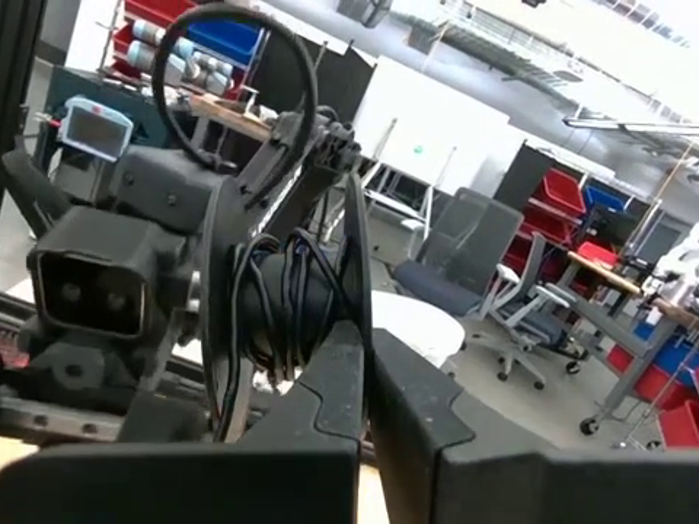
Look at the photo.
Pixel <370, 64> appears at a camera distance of 4.12 m.
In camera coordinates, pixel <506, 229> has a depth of 2.86 m.
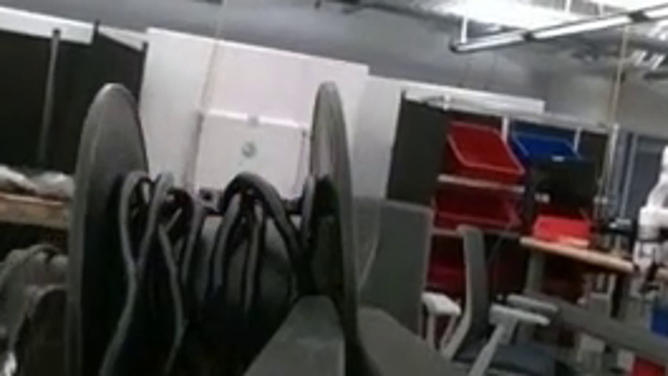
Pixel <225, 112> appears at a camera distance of 5.00 m.
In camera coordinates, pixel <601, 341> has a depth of 3.73 m.
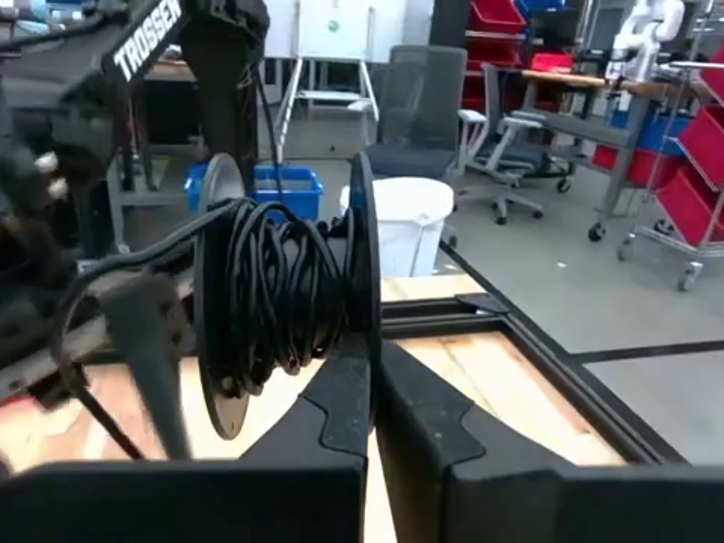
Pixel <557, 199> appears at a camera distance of 4.02 m.
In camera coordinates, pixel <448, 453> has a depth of 0.06 m.
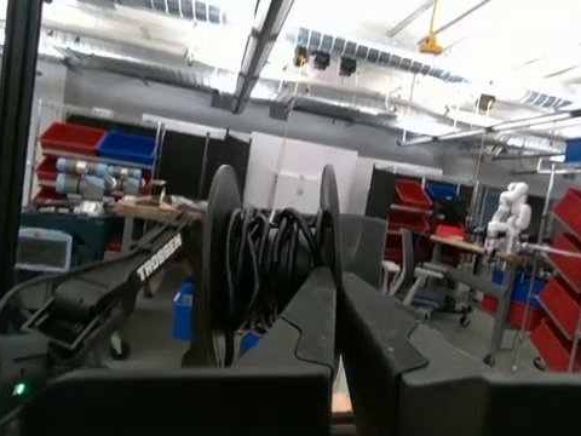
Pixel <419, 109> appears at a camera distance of 5.24 m.
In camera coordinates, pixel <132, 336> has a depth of 2.75 m.
